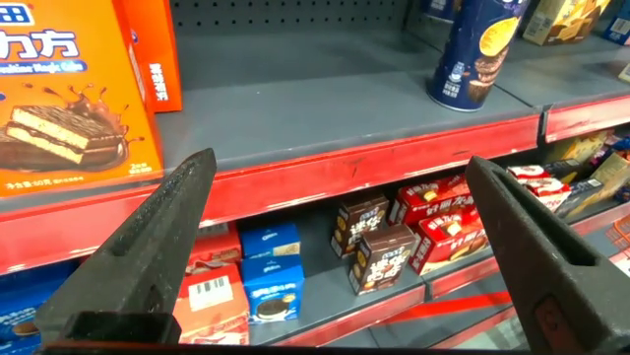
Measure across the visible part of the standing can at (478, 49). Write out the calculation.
True size ~ 6.4 cm
Edge pixels: (449, 37), (504, 61)
Apparent size = sqrt((504 - 449)**2 + (61 - 37)**2) = 60 px
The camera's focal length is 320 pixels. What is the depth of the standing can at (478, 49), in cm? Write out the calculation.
Depth = focal length * true size / apparent size = 320 * 6.4 / 60 = 34.1 cm
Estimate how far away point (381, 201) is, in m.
0.646
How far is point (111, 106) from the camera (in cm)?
19.6
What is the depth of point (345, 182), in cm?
31.2
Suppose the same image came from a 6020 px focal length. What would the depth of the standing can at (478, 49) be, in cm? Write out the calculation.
Depth = focal length * true size / apparent size = 6020 * 6.4 / 60 = 642.1 cm
